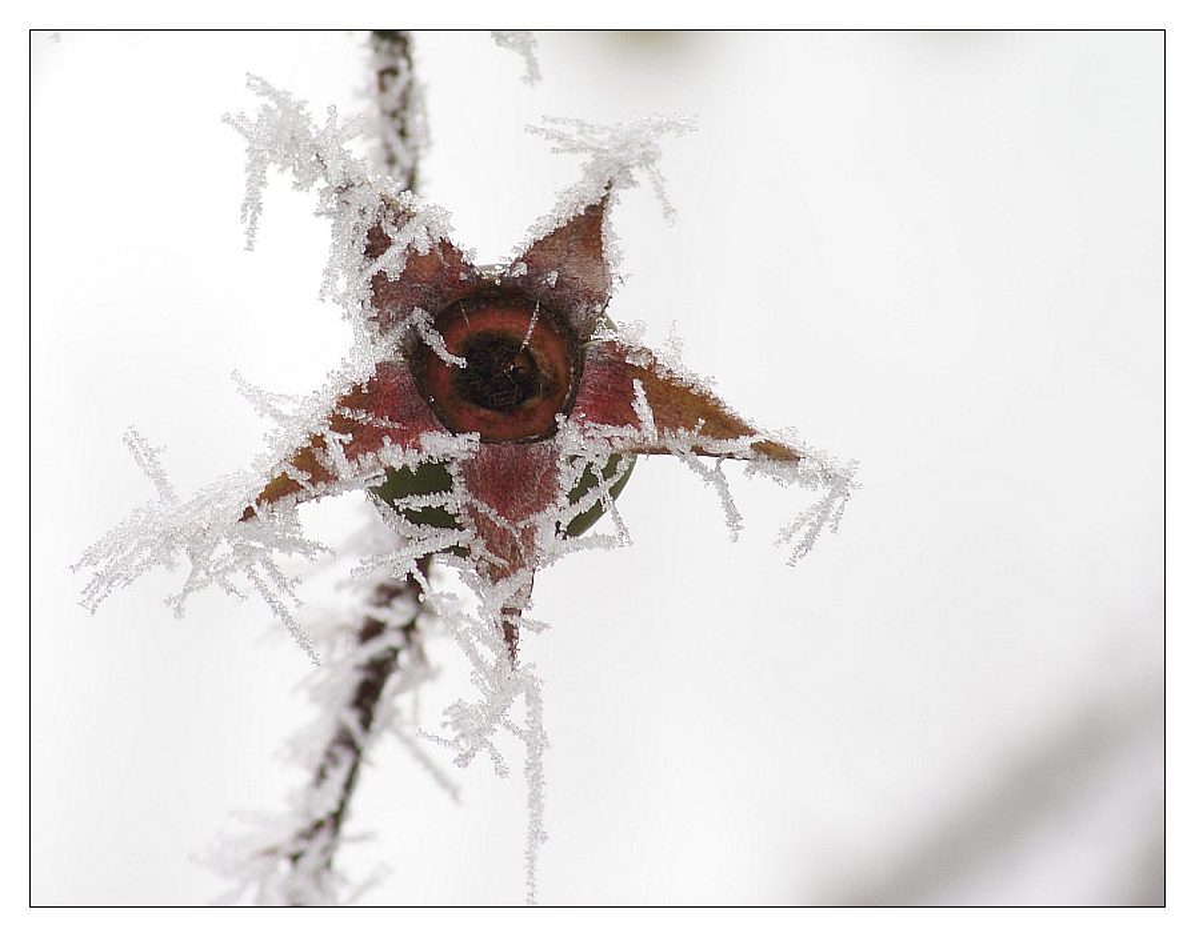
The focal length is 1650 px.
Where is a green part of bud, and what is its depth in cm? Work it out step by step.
Pixel: (442, 485)
Endpoints: (378, 496), (626, 485)
Size in the image = sqrt((626 - 378)^2 + (496 - 485)^2) = 248 px
Physical size ≈ 1.6 cm
Depth = focal length * physical size / size in the image = 1650 * 1.6 / 248 = 10.6 cm
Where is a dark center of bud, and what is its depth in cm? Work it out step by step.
Pixel: (499, 368)
Endpoints: (411, 359), (579, 376)
Size in the image = sqrt((579 - 411)^2 + (376 - 359)^2) = 169 px
Physical size ≈ 1.1 cm
Depth = focal length * physical size / size in the image = 1650 * 1.1 / 169 = 10.7 cm
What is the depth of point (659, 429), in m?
0.104
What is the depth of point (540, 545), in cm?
10.6
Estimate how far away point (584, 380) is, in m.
0.107
